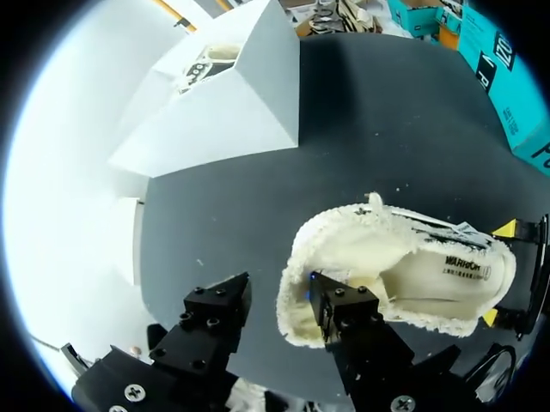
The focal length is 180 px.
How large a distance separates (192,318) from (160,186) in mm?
379

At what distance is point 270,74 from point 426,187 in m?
0.208

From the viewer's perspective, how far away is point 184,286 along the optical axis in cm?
27.8

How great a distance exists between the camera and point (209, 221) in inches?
10.54

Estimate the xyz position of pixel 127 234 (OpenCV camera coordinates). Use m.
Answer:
(-0.799, 0.126, 0.701)

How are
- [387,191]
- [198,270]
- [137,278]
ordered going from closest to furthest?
[387,191] < [198,270] < [137,278]

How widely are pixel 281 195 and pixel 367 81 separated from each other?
217mm

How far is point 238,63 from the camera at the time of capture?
98 mm

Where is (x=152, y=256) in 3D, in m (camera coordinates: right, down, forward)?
(-0.294, 0.105, 0.335)

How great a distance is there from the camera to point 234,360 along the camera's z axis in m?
0.219

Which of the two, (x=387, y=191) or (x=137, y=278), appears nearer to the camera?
(x=387, y=191)

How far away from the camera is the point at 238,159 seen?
25.9cm

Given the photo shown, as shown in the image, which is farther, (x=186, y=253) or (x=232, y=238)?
(x=186, y=253)

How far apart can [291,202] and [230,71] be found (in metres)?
0.158

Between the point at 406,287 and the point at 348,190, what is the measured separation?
127 mm

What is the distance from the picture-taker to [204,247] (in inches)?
10.46

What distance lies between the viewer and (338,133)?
8.13 inches

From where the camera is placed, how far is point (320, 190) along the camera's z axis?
0.206 meters

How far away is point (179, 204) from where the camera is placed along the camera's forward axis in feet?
1.005

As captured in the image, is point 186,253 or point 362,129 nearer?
point 362,129

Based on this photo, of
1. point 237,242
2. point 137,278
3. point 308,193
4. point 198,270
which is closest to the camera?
point 308,193

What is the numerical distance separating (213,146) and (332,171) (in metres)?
0.157

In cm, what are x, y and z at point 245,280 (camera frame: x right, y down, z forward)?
(-2.1, 4.3, 10.5)
